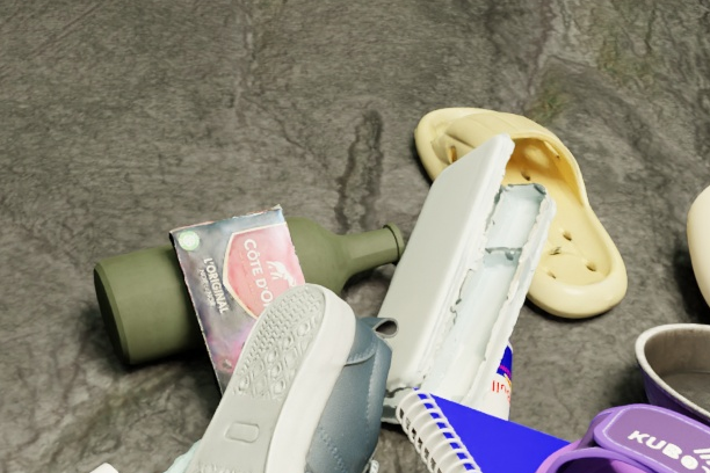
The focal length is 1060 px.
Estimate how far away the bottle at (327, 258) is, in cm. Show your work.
Edges: (102, 317), (402, 232)
Physical size parallel to the image plane ≈ 21.3 cm
Size in pixels = √((402 − 102)² + (317 − 232)²) = 312 px
Depth = focal length × physical size ÷ size in pixels = 1060 × 21.3 ÷ 312 = 72.4 cm
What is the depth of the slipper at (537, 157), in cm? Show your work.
Edges: (443, 107), (609, 310)
Physical size parallel to the image plane ≈ 20.6 cm
Size in pixels = √((609 − 443)² + (310 − 107)²) = 262 px
Depth = focal length × physical size ÷ size in pixels = 1060 × 20.6 ÷ 262 = 83.3 cm
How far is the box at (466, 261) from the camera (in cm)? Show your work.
Edges: (496, 135), (437, 395)
Physical size parallel to the image plane ≈ 18.3 cm
Size in pixels = √((496 − 437)² + (395 − 135)²) = 267 px
Depth = focal length × physical size ÷ size in pixels = 1060 × 18.3 ÷ 267 = 72.7 cm
